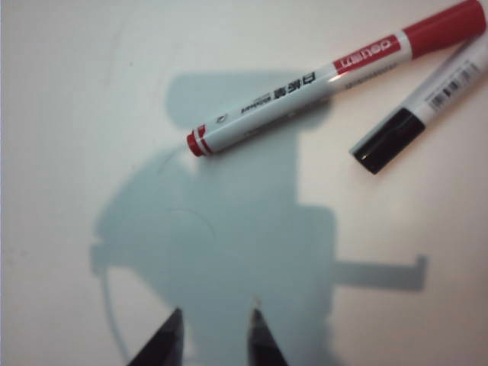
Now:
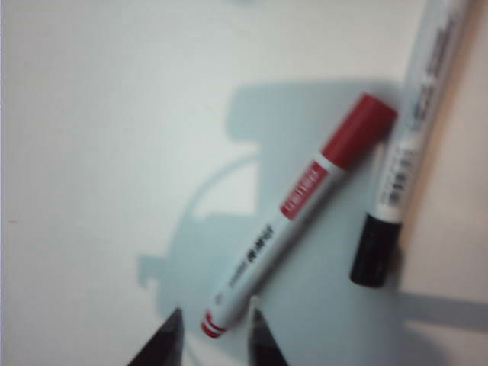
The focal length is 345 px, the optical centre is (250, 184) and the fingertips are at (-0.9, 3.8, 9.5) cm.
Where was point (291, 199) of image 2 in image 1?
[351, 57]
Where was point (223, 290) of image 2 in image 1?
[229, 113]
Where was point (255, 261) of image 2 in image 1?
[282, 97]
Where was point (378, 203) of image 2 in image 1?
[421, 100]
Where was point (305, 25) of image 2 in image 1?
out of view
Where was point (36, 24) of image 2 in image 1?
out of view
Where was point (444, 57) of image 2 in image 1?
out of view
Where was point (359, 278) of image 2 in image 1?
[362, 158]
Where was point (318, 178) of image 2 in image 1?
[388, 50]
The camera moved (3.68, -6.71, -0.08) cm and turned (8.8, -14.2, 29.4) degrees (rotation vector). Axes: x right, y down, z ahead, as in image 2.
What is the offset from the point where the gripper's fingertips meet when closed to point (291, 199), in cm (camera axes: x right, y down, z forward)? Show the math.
Same point in image 1: (351, 57)
Lens distortion: small
Without the rotation = (351, 57) rotated by (-8.8, 14.2, -29.4) degrees = (373, 50)
Disparity in y = 50 - 199 = -149 px
Pixels from centre = 50 - 184 = -134 px
Depth = (focal length · move down - pixels from centre · move ahead) / disparity = (345 · (-6.71) - (-134) · (-0.08)) / (-149) = (-2314.95 - 10.72) / (-149) = -2325.67 / (-149) = 15.6 cm
Right of the camera = (x - centre x) · depth / focal length = (291 - 250) · 15.6 / 345 = 1.9 cm
Down from the camera = (y - centre y) · depth / focal length = (199 - 184) · 15.6 / 345 = 0.7 cm
Offset = (right, down, depth) - fingertips = (1.9, 0.7, 15.6) - (-0.9, 3.8, 9.5) = (2.8, -3.1, 6.1) cm
Between the fingers? no
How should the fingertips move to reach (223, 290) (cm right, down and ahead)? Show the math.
Same point in image 1: (229, 113)
Lens distortion: small
Without the rotation = (229, 113) rotated by (-8.8, 14.2, -29.4) degrees = (293, 162)
Disparity in y = 162 - 290 = -128 px
Pixels from centre = 162 - 184 = -22 px
Depth = (focal length · move down - pixels from centre · move ahead) / disparity = (345 · (-6.71) - (-22) · (-0.08)) / (-128) = (-2314.95 - 1.76) / (-128) = -2316.71 / (-128) = 18.1 cm
Right of the camera = (x - centre x) · depth / focal length = (223 - 250) · 18.1 / 345 = -1.4 cm
Down from the camera = (y - centre y) · depth / focal length = (290 - 184) · 18.1 / 345 = 5.6 cm
Offset = (right, down, depth) - fingertips = (-1.4, 5.6, 18.1) - (-0.9, 3.8, 9.5) = (-0.5, 1.8, 8.6) cm
Between the fingers? no
